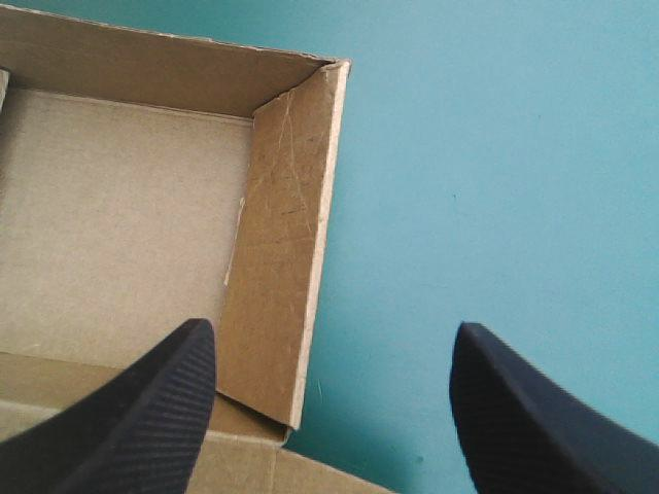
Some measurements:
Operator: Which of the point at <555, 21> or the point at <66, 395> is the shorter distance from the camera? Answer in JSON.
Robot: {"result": "point at <66, 395>"}
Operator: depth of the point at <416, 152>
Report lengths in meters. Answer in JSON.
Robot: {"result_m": 0.361}
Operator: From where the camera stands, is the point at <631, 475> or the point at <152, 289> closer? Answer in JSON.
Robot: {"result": "point at <631, 475>"}
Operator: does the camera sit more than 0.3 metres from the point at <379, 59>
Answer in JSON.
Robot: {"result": true}
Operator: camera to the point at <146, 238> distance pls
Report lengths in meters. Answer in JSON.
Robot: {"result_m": 0.322}
